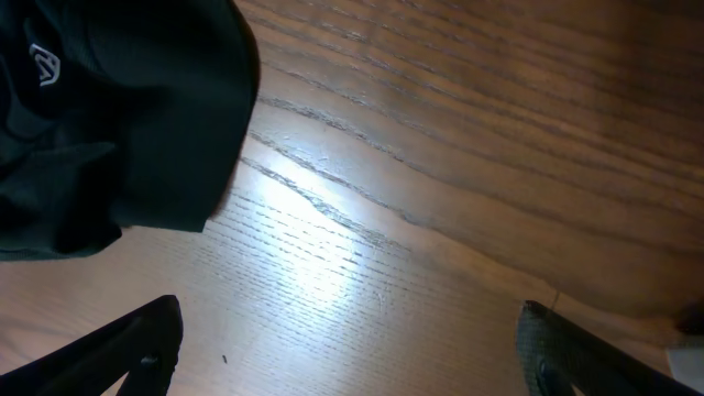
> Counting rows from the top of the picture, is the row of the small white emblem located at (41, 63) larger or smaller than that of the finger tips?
The row number is smaller for the small white emblem located at (41, 63).
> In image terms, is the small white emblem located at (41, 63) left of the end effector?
Yes.
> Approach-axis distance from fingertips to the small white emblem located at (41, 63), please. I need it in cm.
8.0 cm in the pointing direction.
